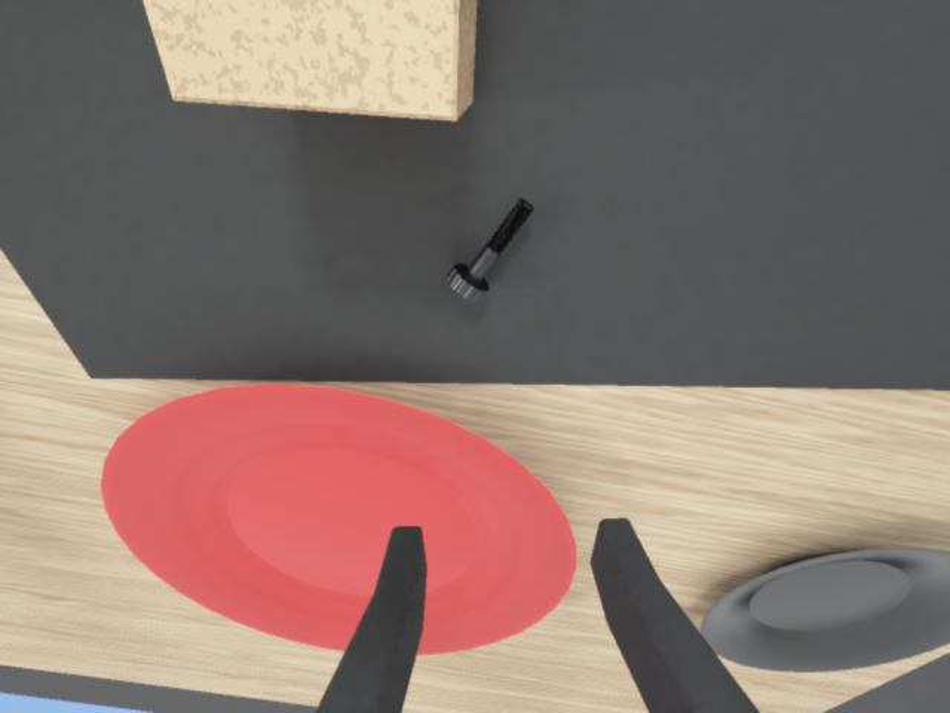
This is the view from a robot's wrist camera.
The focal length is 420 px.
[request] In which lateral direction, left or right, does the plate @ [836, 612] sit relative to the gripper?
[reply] Right
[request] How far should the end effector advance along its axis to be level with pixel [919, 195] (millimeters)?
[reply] 60 mm
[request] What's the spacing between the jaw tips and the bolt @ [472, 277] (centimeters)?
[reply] 8.3 cm
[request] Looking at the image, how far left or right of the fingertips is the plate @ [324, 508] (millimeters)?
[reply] Left by 89 mm
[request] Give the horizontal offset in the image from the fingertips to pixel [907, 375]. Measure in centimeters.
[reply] Right by 16.0 cm
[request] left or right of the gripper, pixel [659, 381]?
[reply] Right
